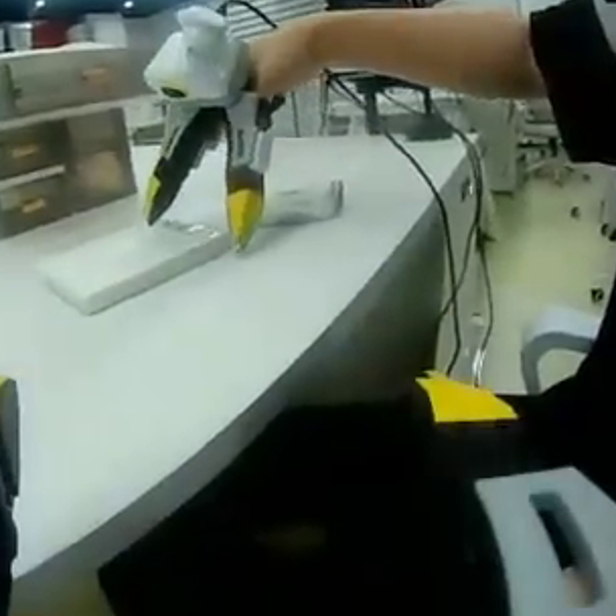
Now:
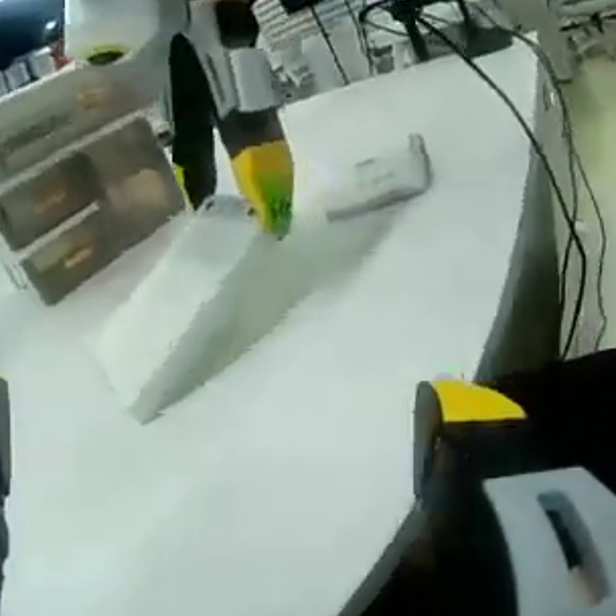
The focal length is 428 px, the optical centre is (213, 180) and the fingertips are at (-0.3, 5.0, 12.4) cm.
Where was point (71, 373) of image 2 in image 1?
[22, 286]
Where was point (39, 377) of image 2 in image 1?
out of view
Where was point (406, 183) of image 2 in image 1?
[316, 212]
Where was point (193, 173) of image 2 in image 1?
[166, 186]
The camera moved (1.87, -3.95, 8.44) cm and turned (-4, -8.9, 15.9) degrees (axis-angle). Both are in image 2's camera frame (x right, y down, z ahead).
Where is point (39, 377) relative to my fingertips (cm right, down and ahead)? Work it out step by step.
In image 1: out of view, so can't triangulate
Depth ≈ 29.9 cm
Right of the camera ≈ -14.0 cm
Down from the camera ≈ 15.9 cm
Offset = (right, down, depth) − fingertips = (-14.0, 15.9, 29.9) − (-0.3, 5.0, 12.4) = (-13.7, 10.9, 17.5) cm
Is that point where the fingertips would close? no
